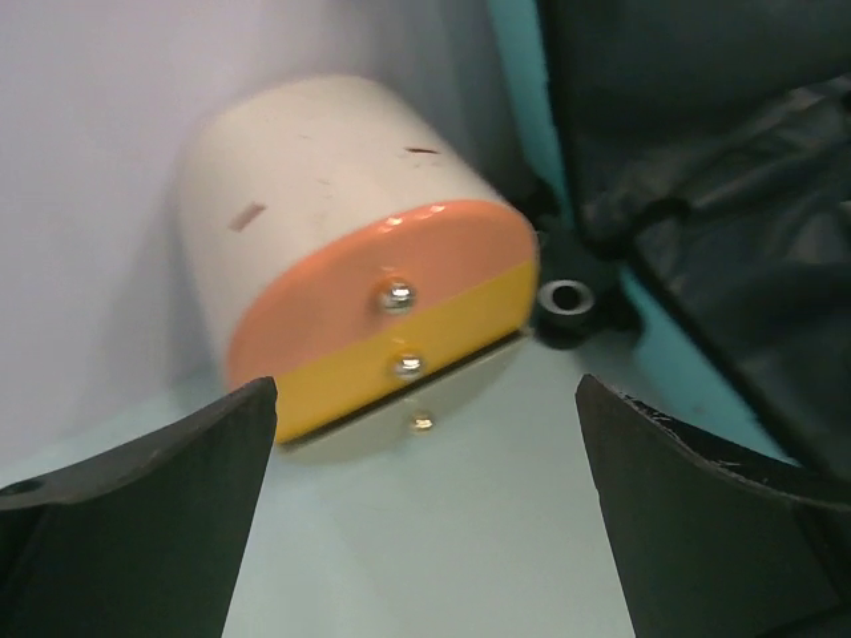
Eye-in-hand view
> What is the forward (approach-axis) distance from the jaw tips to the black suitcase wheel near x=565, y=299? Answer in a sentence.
Only counting the approach direction, the black suitcase wheel near x=565, y=299 is forward of the fingertip plane by 25.1 cm.
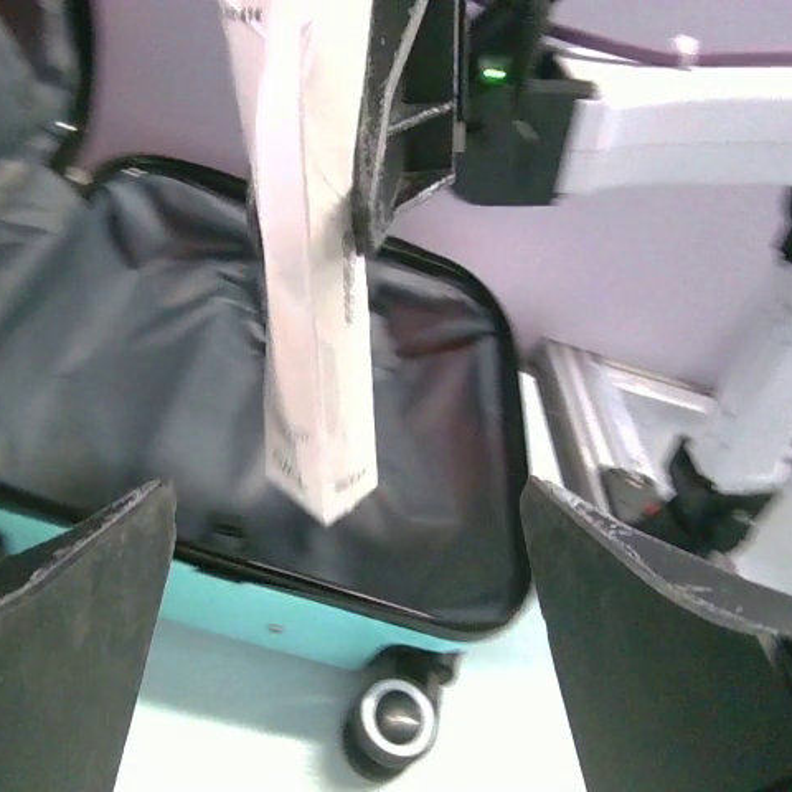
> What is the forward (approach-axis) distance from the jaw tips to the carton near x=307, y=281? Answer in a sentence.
Only counting the approach direction, the carton near x=307, y=281 is forward of the fingertip plane by 4.8 cm.
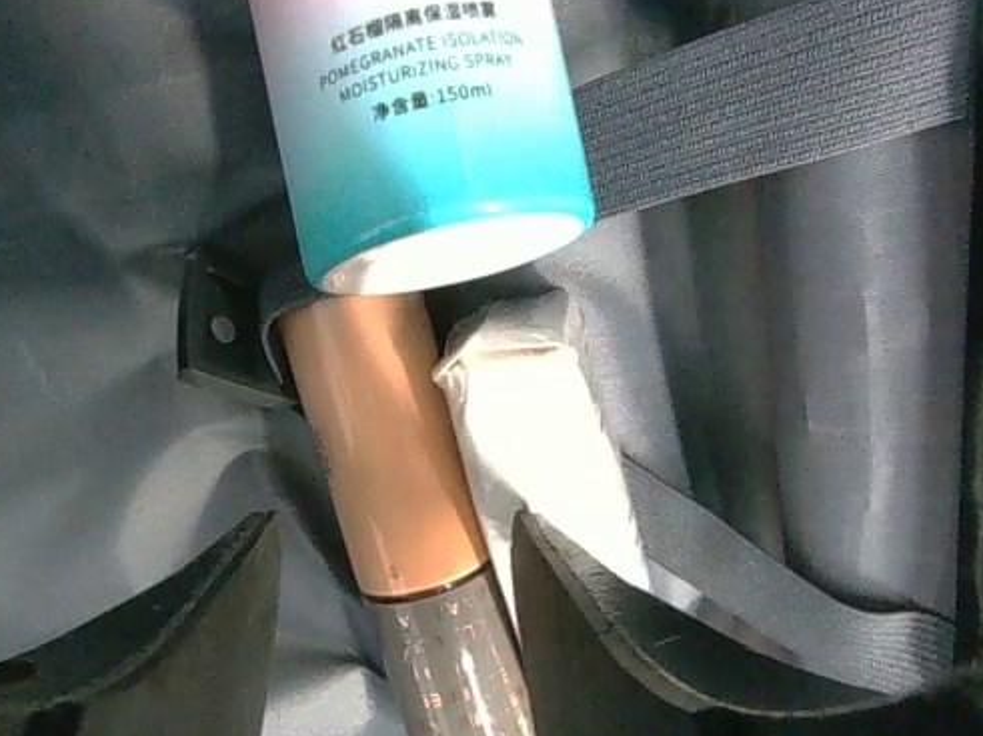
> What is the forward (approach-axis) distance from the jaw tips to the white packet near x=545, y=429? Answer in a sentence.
Only counting the approach direction, the white packet near x=545, y=429 is forward of the fingertip plane by 1.4 cm.
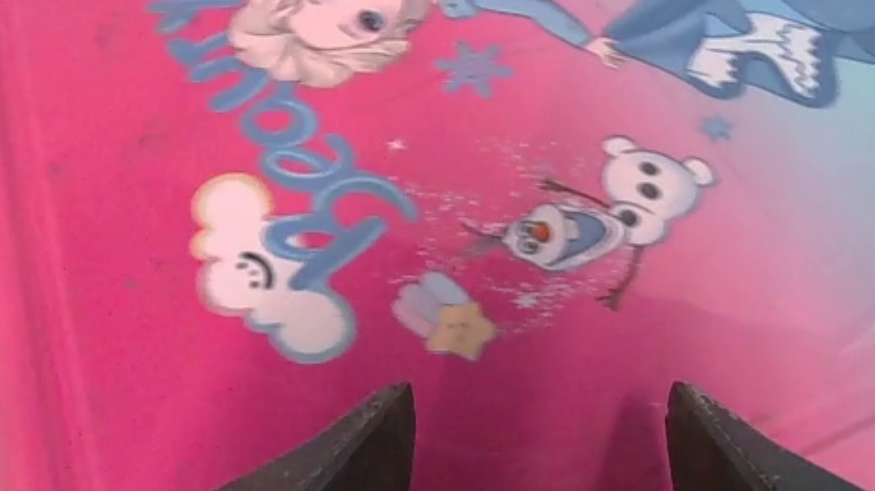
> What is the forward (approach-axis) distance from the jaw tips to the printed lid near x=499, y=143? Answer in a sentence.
Only counting the approach direction, the printed lid near x=499, y=143 is forward of the fingertip plane by 8.3 cm.
